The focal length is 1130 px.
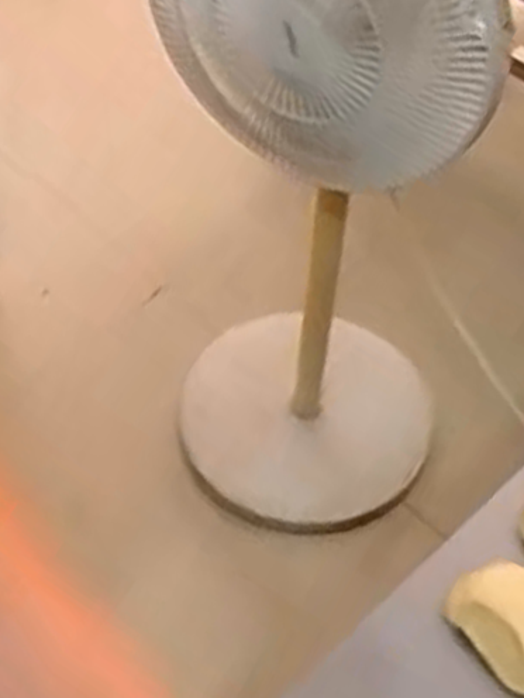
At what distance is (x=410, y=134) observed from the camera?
0.994 meters

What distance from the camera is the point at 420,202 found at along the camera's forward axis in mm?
1755

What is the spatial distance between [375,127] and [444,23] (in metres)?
0.121

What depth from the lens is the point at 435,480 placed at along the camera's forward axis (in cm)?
155.2

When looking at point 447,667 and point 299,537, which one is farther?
point 299,537

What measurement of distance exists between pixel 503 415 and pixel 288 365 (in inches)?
12.82

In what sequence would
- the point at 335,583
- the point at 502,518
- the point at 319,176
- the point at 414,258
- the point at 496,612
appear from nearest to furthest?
the point at 496,612 → the point at 502,518 → the point at 319,176 → the point at 335,583 → the point at 414,258

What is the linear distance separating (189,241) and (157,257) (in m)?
0.063

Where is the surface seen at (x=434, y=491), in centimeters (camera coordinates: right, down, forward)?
(23.6, 19.3, 154.8)

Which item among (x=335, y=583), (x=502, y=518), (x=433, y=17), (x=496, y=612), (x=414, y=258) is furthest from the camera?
(x=414, y=258)

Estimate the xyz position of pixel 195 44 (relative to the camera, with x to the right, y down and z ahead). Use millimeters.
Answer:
(-63, -287, 1057)

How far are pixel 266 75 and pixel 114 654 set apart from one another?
67.8cm

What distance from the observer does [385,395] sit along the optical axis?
5.466ft

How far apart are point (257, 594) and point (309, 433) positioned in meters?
0.239

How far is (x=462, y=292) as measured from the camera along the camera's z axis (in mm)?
1728

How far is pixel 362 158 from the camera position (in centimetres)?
101.2

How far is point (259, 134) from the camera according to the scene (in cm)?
108.1

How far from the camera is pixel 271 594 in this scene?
1610 millimetres

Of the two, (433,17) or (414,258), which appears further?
(414,258)

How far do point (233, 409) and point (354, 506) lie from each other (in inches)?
9.11

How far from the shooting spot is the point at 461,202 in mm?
1776

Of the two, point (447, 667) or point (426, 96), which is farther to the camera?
point (426, 96)

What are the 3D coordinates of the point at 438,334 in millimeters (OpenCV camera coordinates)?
(264, -22, 1684)
